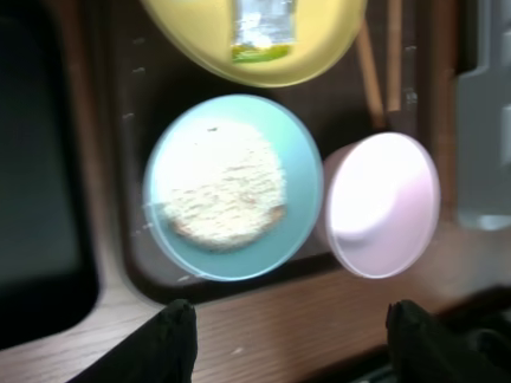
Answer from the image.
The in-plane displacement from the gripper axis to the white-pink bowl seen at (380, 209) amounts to 8.5 cm to the right and 10.7 cm down.
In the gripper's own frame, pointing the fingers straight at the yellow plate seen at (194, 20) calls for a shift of 6.5 cm to the left and 5.8 cm up.
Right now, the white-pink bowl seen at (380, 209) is 27.8 cm from the gripper tips.
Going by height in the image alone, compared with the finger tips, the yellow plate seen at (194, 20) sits higher.
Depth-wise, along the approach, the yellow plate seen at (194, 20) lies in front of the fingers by 21.2 cm.
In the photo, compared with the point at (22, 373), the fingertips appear higher.
